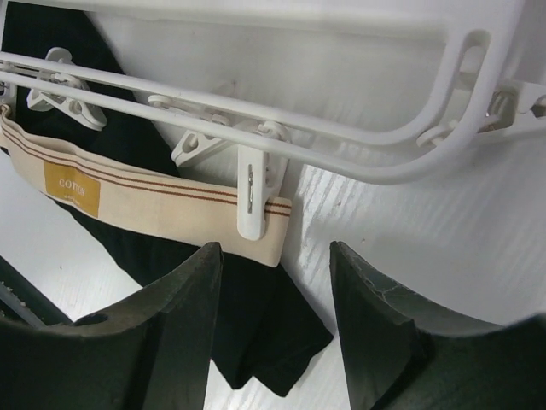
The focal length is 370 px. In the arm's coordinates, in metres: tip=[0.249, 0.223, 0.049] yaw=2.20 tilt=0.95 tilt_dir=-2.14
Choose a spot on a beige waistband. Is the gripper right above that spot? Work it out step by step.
Beige waistband: pixel (155, 204)
Spot straight below the gripper: (309, 238)
Gap right in the image ≈ -0.081 m
Gap up in the image ≈ 0.017 m
Image right, in the arm's axes = (cos(yaw), sin(yaw)) = (cos(2.20), sin(2.20)) = (-0.589, 0.808)
Image up, in the arm's axes = (-sin(yaw), cos(yaw)) = (-0.808, -0.589)
Move = gap right × image right + gap up × image up = -0.081 × (-0.589, 0.808) + 0.017 × (-0.808, -0.589) = (0.034, -0.075) m
New position = tip + move = (0.249, 0.223) + (0.034, -0.075) = (0.283, 0.148) m
Distance to move = √(0.034² + (-0.075)²) = 0.082 m
Lined up (within 0.02 m)? 0.082 ≥ 0.02, so no
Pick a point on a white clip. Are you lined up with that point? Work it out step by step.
White clip: pixel (42, 102)
Spot straight below the gripper: (309, 238)
Gap right in the image ≈ -0.194 m
Gap up in the image ≈ 0.087 m
Image right, in the arm's axes = (cos(yaw), sin(yaw)) = (cos(2.20), sin(2.20)) = (-0.589, 0.808)
Image up, in the arm's axes = (-sin(yaw), cos(yaw)) = (-0.808, -0.589)
Move = gap right × image right + gap up × image up = -0.194 × (-0.589, 0.808) + 0.087 × (-0.808, -0.589) = (0.044, -0.208) m
New position = tip + move = (0.249, 0.223) + (0.044, -0.208) = (0.293, 0.015) m
Distance to move = √(0.044² + (-0.208)²) = 0.213 m
Lined up (within 0.02 m)? 0.213 ≥ 0.02, so no
